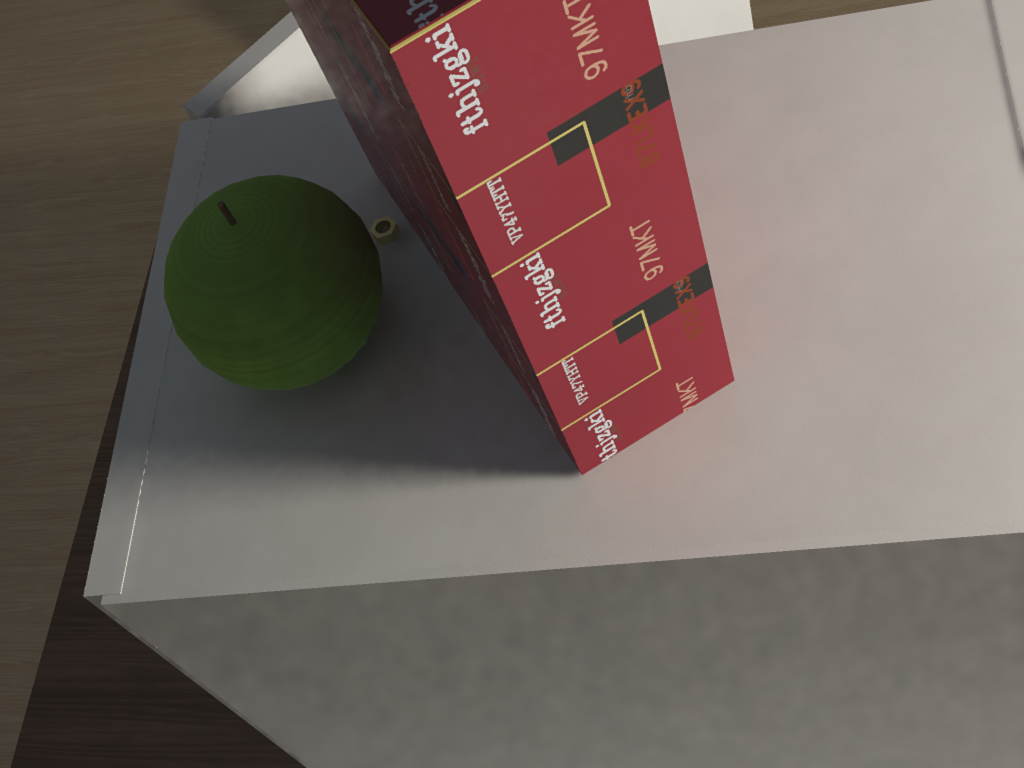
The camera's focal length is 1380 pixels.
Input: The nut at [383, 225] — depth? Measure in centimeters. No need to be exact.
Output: 54 cm
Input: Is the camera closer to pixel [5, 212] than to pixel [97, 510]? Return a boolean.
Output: false
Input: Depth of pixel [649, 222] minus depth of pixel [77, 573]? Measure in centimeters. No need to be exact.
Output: -90 cm
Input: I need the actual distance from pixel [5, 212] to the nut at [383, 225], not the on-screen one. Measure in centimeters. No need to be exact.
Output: 234 cm
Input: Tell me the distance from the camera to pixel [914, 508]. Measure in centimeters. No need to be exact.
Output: 43 cm
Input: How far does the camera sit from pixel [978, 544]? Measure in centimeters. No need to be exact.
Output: 42 cm
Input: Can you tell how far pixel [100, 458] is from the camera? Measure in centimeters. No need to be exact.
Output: 135 cm
